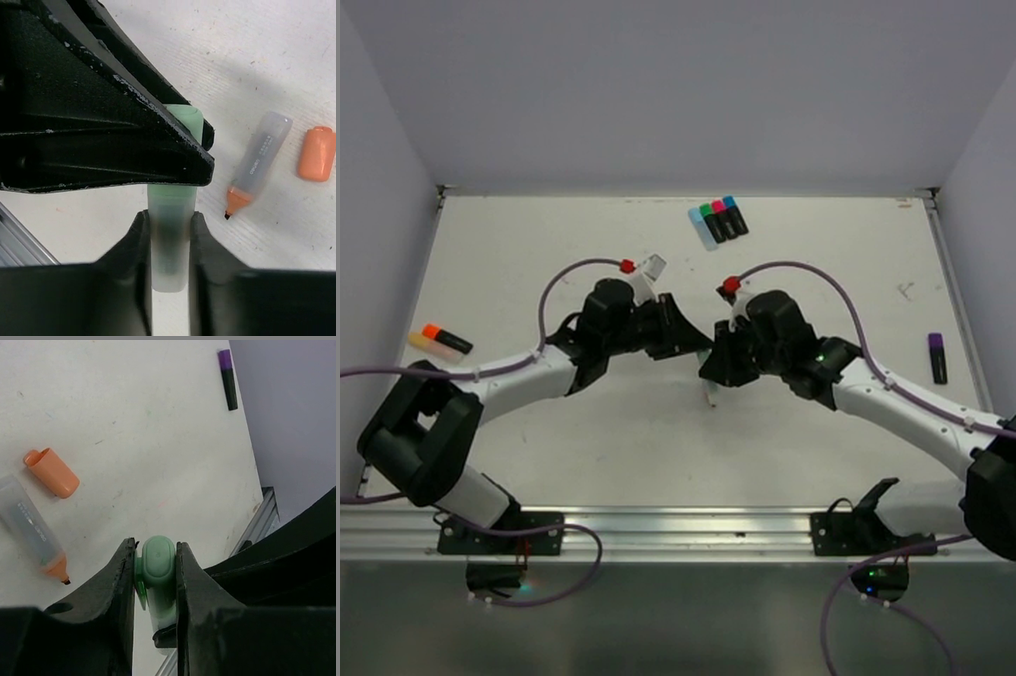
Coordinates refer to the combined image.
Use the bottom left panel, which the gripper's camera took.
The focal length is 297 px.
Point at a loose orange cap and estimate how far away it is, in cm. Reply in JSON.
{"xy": [53, 472], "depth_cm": 23.5}
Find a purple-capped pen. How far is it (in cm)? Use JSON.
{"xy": [227, 378], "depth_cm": 53.1}
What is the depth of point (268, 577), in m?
0.17
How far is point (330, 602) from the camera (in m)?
0.12
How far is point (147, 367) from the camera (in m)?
0.36
